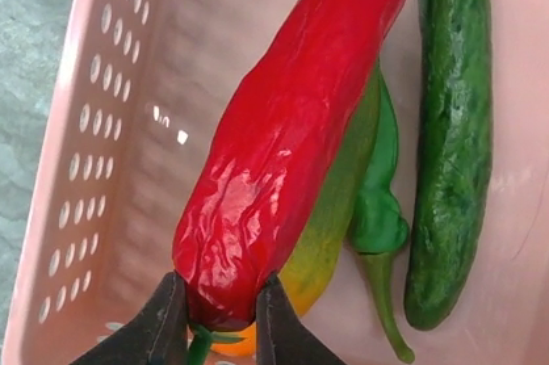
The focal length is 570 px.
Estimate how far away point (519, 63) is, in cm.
24.2
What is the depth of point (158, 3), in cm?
22.6
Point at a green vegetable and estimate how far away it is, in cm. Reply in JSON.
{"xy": [455, 3], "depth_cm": 21.2}
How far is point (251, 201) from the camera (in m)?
0.133
